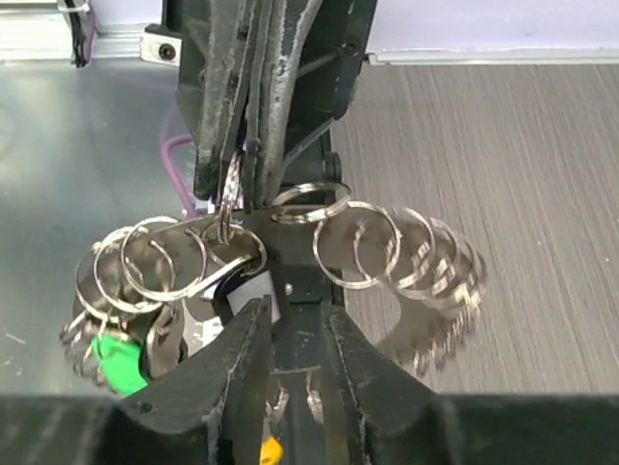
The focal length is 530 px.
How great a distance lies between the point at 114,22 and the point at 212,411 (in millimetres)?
733

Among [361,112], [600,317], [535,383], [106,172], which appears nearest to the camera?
[535,383]

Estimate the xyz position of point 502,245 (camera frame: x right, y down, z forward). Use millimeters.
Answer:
(208, 14, 566)

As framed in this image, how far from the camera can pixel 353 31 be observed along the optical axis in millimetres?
182

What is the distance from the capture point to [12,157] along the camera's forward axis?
59.7 centimetres

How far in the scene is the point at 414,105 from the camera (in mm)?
662

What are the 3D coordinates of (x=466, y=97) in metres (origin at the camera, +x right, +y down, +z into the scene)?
(0.199, -0.170, 0.672)

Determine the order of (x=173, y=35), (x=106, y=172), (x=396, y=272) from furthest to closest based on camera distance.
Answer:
(x=106, y=172) → (x=173, y=35) → (x=396, y=272)

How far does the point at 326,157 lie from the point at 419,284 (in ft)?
1.016

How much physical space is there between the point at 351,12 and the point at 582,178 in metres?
0.532

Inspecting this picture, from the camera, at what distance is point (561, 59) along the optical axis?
2.345 feet

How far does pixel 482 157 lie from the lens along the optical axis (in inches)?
24.58

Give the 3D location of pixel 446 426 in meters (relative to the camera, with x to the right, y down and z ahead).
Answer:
(0.010, 0.015, 0.039)

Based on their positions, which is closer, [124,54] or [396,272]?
[396,272]

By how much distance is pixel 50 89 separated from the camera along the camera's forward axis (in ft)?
2.142

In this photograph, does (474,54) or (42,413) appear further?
(474,54)

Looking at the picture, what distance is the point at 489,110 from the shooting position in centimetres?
66.2

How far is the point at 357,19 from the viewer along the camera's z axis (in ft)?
0.592

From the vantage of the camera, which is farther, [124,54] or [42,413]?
[124,54]

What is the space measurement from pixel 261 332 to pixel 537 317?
0.468 metres

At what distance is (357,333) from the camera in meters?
0.114

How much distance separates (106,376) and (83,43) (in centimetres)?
61.5

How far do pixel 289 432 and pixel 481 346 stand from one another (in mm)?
203
